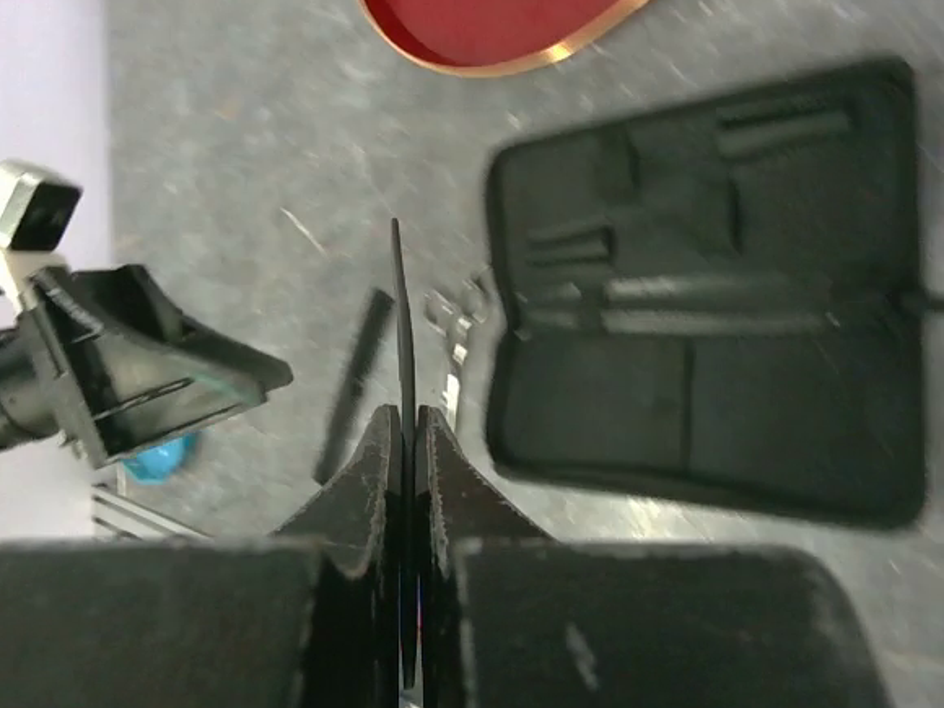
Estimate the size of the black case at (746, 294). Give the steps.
Real size ≈ 21.7 cm
Edge pixels: (502, 299), (920, 291)
Size in the image = √((920 - 502)² + (299 - 291)²) = 418 px
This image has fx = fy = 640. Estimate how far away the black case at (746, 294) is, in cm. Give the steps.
Depth = focal length × real size / size in the image = 640 × 21.7 / 418 = 33.2 cm
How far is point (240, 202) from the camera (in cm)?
61.6
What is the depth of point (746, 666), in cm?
3.0
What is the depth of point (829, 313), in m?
0.30
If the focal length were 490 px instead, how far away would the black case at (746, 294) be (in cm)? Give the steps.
Depth = focal length × real size / size in the image = 490 × 21.7 / 418 = 25.4 cm
